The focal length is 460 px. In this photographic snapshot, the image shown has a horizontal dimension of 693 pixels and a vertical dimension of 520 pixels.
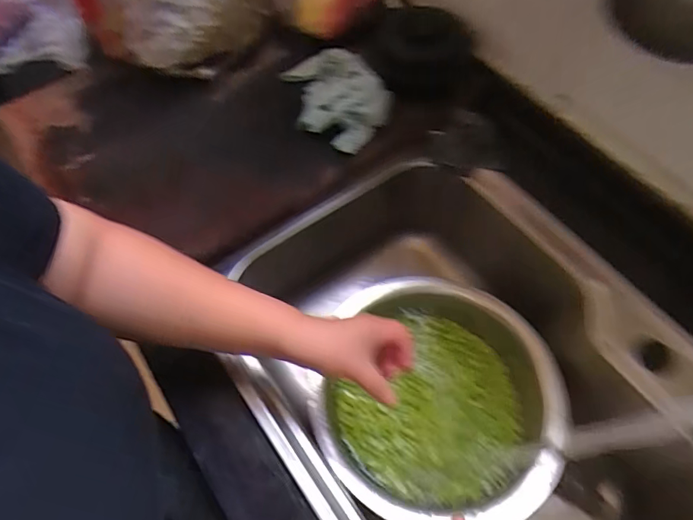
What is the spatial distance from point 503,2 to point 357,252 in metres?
0.415

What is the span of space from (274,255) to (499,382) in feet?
1.354

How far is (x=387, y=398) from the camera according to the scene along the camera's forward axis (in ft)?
1.457

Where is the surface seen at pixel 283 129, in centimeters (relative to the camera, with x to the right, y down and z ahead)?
(-8.8, -18.2, 64.8)

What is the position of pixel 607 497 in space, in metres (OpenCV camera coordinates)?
(0.327, 0.296, 0.581)

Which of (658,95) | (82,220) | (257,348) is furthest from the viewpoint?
(658,95)

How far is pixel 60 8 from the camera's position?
0.680 m

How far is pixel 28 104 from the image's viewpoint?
677 mm

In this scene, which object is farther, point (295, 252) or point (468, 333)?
point (295, 252)

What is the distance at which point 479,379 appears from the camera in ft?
2.043

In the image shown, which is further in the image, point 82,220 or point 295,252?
point 295,252

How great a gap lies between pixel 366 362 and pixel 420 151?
1.089ft

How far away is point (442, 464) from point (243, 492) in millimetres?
251

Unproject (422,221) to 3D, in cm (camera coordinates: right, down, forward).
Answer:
(11.8, -6.0, 72.3)

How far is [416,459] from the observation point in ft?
1.880

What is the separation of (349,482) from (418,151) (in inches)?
16.88

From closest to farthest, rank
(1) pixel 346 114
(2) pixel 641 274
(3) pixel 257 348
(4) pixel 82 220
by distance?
(4) pixel 82 220 → (3) pixel 257 348 → (1) pixel 346 114 → (2) pixel 641 274

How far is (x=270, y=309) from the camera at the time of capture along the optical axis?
0.422 m

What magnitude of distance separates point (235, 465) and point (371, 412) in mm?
208

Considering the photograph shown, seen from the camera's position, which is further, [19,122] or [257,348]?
[19,122]

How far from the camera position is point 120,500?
298 millimetres

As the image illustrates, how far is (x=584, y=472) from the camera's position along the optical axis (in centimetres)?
59.1

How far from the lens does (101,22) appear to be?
66.3cm
